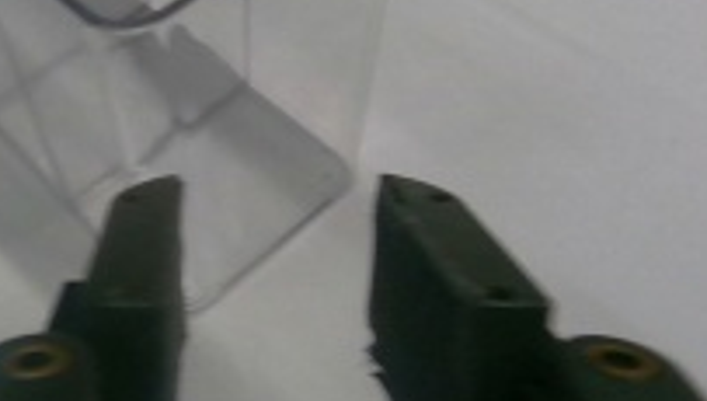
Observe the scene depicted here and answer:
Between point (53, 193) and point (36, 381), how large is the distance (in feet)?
0.404

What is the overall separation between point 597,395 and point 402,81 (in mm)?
147

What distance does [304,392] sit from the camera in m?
0.156

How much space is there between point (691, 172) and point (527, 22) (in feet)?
0.196

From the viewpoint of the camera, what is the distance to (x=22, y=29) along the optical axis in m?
0.115

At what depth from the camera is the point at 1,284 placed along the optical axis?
0.162 m

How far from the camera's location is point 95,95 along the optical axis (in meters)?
0.107

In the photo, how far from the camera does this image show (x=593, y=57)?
0.220 meters

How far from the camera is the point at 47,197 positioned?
177mm

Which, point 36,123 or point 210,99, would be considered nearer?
point 210,99

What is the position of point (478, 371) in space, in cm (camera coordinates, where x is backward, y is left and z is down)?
(-7.8, -1.2, 1.7)

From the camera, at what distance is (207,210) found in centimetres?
13.7

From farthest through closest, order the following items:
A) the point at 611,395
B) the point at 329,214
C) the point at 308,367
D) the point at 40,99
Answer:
the point at 329,214 > the point at 308,367 > the point at 40,99 > the point at 611,395

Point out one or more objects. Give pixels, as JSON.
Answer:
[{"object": "clear box", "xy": [141, 8]}]

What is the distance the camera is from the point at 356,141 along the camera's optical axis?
172 millimetres

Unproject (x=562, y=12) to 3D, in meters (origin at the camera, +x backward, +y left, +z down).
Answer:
(-0.229, -0.058, -0.053)

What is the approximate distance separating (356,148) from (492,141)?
4.1cm
